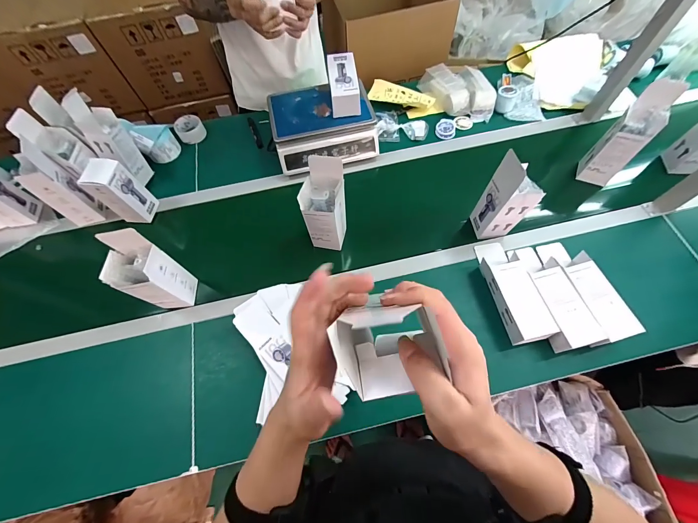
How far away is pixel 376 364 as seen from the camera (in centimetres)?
26.5

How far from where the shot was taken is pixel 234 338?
0.687 metres

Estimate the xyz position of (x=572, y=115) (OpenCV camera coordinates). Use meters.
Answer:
(0.702, -0.459, 0.957)

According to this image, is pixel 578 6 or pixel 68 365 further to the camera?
pixel 578 6

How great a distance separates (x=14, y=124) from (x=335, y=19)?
0.945 m

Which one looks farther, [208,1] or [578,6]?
[578,6]

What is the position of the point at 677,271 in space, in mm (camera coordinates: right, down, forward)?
(787, 25, 730)

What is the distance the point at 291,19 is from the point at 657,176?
1.104 meters

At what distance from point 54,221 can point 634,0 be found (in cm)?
270.8

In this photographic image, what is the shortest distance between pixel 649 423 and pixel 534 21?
2.014 m

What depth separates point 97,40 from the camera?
1.128 metres

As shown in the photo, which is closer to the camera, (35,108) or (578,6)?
(35,108)

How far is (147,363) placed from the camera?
3.024ft

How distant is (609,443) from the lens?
0.882 m

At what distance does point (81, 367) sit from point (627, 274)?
1.485m

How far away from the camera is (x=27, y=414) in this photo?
0.773 m

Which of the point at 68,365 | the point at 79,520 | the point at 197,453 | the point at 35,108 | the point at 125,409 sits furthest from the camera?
the point at 79,520

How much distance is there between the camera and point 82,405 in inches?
33.59

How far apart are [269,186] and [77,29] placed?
0.969m

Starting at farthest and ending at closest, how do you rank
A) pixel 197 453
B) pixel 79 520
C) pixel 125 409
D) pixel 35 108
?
1. pixel 79 520
2. pixel 125 409
3. pixel 35 108
4. pixel 197 453

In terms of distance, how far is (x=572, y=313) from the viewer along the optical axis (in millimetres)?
615

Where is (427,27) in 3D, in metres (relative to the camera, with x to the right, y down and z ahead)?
(0.267, -0.795, 1.034)

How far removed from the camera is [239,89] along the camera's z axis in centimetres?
98.1
